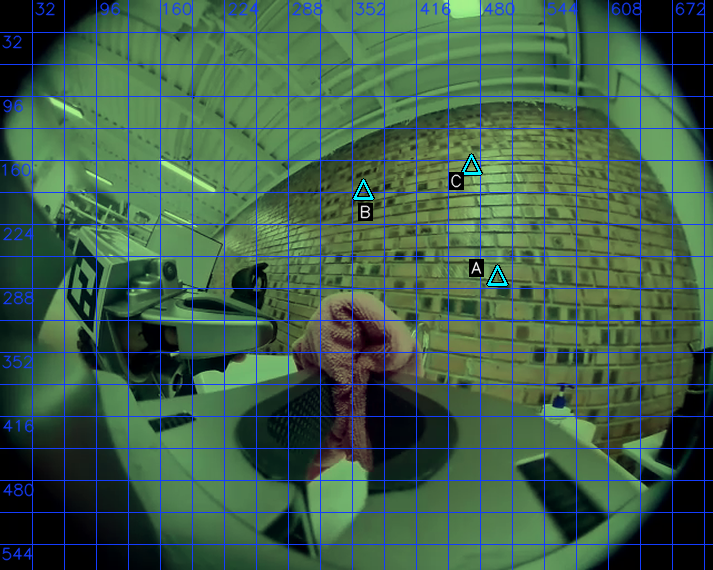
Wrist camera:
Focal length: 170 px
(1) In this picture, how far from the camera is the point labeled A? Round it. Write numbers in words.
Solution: Forty-five centimetres
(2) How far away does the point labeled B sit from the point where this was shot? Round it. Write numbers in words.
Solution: Ninety centimetres
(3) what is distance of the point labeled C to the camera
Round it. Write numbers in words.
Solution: Fifty-eight centimetres
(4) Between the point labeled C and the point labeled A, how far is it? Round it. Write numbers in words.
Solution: Fifty-five centimetres
